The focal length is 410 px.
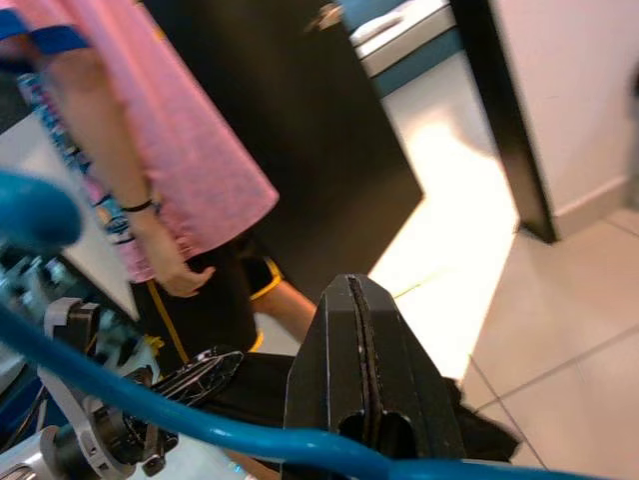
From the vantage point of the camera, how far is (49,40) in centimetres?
51.5

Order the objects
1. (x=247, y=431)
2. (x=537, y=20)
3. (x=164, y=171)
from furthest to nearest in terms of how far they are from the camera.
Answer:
(x=537, y=20)
(x=164, y=171)
(x=247, y=431)

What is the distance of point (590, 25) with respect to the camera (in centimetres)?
91.7

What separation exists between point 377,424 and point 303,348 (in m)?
0.02

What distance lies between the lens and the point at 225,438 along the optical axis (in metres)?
0.08

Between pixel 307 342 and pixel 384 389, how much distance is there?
2.2 cm

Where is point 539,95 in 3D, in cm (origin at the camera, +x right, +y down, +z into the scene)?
(52.5, -33.2, 96.3)

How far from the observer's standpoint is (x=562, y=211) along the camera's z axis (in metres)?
1.11

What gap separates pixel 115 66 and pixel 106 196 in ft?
0.63

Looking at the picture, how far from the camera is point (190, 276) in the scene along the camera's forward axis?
706 millimetres

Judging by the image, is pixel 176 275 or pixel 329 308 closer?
pixel 329 308

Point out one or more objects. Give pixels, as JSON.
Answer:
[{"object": "blue wire", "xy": [149, 408]}]

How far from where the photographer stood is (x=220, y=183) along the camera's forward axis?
0.71 m

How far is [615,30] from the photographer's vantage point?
930 mm

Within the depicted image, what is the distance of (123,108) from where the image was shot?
1.910 ft

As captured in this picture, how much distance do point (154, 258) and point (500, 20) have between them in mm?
869

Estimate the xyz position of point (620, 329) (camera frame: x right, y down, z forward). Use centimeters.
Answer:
(70.0, 22.0, 94.0)

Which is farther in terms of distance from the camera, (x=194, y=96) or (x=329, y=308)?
(x=194, y=96)
